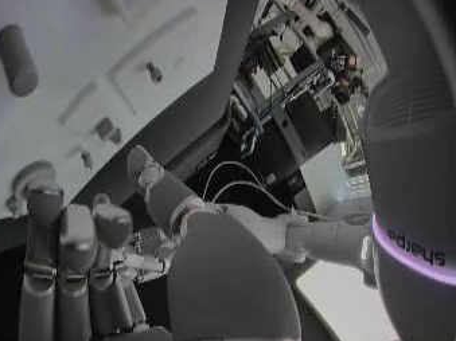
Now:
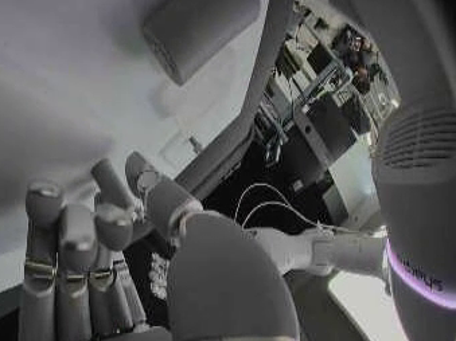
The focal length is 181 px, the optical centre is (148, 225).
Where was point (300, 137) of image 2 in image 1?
[277, 131]
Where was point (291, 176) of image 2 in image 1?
[265, 172]
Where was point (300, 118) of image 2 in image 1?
[278, 112]
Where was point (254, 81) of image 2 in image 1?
[230, 34]
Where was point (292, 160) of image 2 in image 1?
[267, 153]
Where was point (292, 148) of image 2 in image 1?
[268, 143]
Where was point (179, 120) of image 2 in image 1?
[132, 31]
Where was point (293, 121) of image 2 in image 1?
[271, 114]
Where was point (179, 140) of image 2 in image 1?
[135, 66]
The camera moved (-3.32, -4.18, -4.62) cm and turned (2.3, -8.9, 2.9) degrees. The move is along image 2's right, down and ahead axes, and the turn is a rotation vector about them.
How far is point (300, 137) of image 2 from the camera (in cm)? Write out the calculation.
In image 1: (277, 131)
Lens distortion: too large to triangulate
Depth ≈ 85.8 cm
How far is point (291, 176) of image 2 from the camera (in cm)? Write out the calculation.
In image 1: (265, 172)
Lens distortion: too large to triangulate
Depth ≈ 98.2 cm
